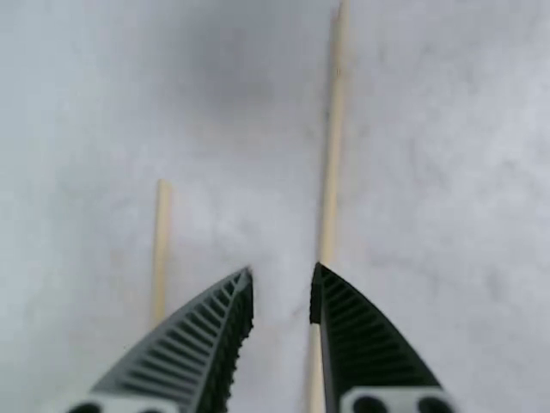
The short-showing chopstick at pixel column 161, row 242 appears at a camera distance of 16.7 centimetres.
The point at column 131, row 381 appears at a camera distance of 8.4 centimetres.
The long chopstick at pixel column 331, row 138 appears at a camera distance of 15.8 centimetres.
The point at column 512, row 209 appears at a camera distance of 14.5 centimetres.
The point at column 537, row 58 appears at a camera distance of 14.7 centimetres.
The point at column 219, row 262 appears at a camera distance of 16.2 centimetres.
